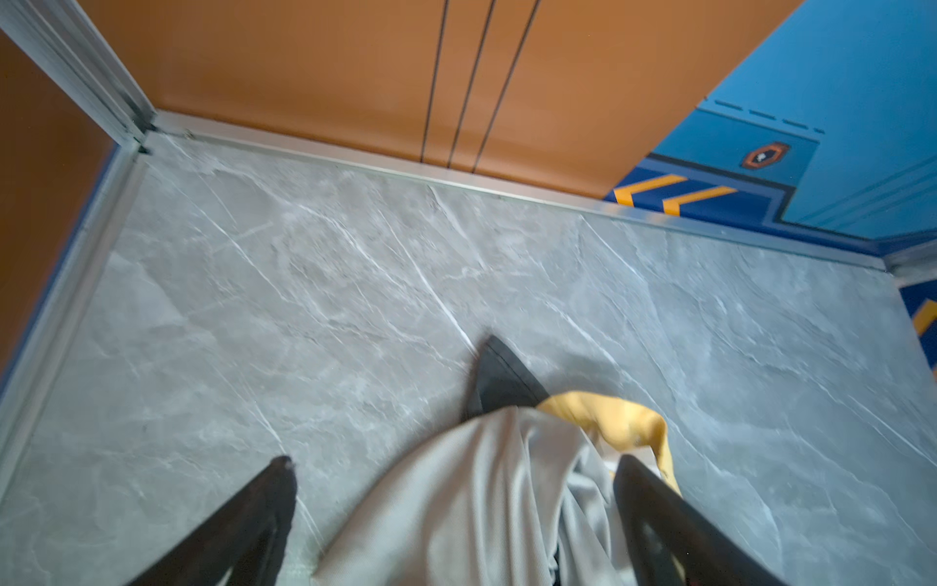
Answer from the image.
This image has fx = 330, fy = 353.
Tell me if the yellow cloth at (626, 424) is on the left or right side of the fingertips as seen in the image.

right

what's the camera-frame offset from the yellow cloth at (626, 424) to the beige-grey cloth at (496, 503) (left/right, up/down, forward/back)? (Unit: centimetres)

left: 13.5, down: 3.7 and back: 5.9

